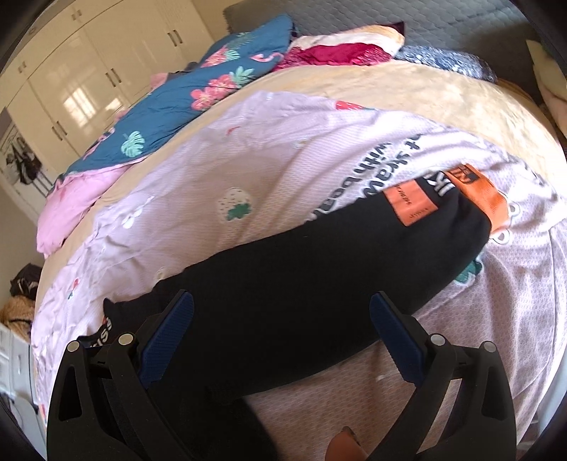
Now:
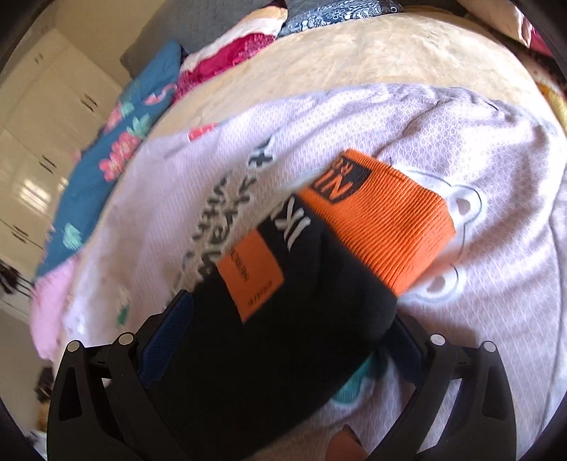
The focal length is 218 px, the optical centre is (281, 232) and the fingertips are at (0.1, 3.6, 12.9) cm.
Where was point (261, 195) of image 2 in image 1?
[413, 165]
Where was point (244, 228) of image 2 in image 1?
[402, 177]
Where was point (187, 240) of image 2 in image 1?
[347, 170]
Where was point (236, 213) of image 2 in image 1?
[397, 167]
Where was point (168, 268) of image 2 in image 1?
[325, 183]
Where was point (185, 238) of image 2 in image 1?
[345, 168]
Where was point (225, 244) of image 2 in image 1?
[388, 181]
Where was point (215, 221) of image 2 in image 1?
[379, 166]
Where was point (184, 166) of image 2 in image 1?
[338, 123]
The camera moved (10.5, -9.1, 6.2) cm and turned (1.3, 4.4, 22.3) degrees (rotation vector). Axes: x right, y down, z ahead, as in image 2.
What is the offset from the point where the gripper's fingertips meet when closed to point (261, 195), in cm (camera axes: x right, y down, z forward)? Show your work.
Same point in image 1: (413, 165)
Lens distortion: too large to triangulate
Depth ~ 14.6 cm
Right of the camera = (x - centre x) * depth / focal length = (261 - 281) * 14.6 / 218 = -1.3 cm
Down from the camera = (y - centre y) * depth / focal length = (195 - 232) * 14.6 / 218 = -2.5 cm
From the fingertips = (right, down, depth) - fingertips = (-1.3, -2.5, 14.6) - (0.1, 3.6, 12.9) = (-1.4, -6.1, 1.7) cm
Is that point where the fingertips would close? no
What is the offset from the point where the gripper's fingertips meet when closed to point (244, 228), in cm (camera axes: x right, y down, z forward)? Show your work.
Same point in image 1: (402, 177)
Lens distortion: too large to triangulate
Depth ~ 14.1 cm
Right of the camera = (x - centre x) * depth / focal length = (244 - 281) * 14.1 / 218 = -2.4 cm
Down from the camera = (y - centre y) * depth / focal length = (228 - 232) * 14.1 / 218 = -0.3 cm
From the fingertips = (right, down, depth) - fingertips = (-2.4, -0.3, 14.1) - (0.1, 3.6, 12.9) = (-2.5, -3.9, 1.2) cm
Is that point where the fingertips would close? no
